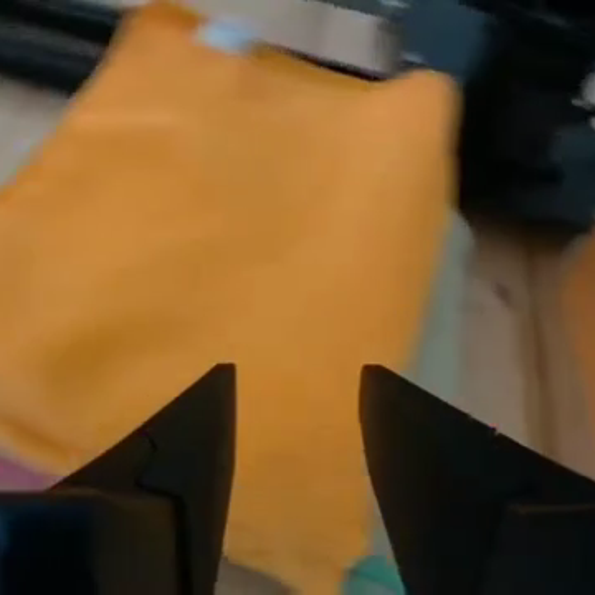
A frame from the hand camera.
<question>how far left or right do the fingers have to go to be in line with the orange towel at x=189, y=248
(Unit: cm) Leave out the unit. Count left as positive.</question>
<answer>+3.5</answer>
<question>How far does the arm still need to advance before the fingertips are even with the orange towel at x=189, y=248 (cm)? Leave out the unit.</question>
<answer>8.6</answer>
